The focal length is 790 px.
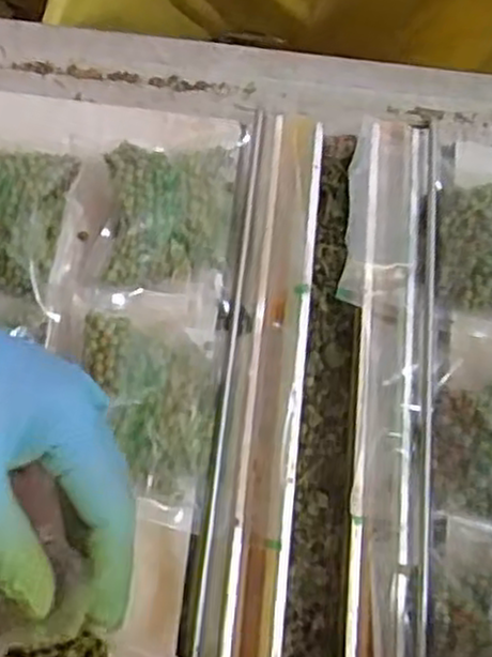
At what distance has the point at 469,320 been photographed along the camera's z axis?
434mm

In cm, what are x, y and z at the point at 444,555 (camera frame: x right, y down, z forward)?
(9.3, 10.7, 40.6)

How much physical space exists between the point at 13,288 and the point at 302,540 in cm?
20.1

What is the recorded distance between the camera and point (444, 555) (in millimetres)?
406

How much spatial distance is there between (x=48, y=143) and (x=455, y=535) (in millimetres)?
297

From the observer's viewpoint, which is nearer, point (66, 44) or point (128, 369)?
point (128, 369)

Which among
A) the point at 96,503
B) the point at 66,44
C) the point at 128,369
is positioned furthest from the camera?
the point at 66,44

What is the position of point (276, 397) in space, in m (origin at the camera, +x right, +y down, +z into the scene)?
(0.015, 0.033, 0.407)

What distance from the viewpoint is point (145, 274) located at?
0.408 metres

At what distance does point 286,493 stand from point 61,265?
0.168m

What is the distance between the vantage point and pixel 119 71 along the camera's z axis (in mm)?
477

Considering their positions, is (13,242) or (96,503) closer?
(96,503)

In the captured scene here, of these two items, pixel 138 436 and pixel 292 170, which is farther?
pixel 292 170

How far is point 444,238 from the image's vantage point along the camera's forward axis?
431mm

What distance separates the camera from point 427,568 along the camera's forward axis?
0.407m

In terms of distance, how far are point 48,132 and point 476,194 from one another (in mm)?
242

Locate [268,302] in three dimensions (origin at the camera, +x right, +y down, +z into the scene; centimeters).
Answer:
(1.2, -1.5, 42.2)

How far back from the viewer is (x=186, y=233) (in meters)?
0.414

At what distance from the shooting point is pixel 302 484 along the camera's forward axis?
437mm

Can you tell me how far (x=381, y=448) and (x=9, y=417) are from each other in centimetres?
19.7

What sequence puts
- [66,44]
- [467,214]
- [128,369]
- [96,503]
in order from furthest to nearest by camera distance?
1. [66,44]
2. [467,214]
3. [128,369]
4. [96,503]

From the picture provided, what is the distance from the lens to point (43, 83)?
18.48 inches

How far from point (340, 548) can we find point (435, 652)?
63 millimetres
